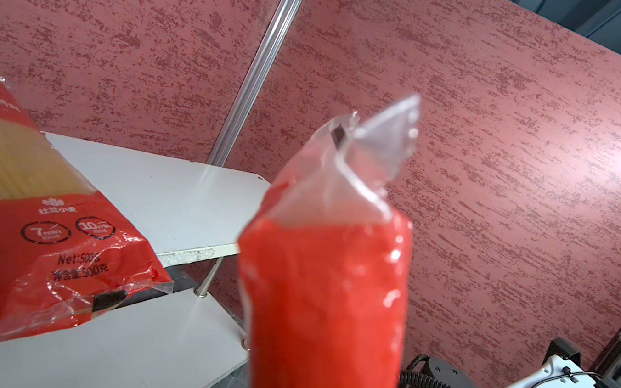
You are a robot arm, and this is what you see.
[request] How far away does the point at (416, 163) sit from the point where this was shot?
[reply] 29.0 in.
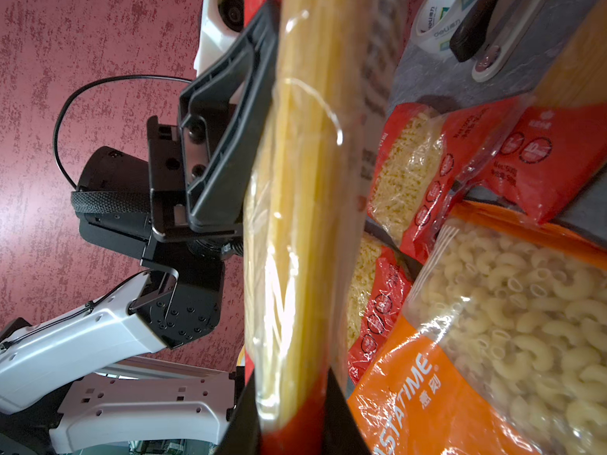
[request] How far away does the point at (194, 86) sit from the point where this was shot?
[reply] 5.0 in.
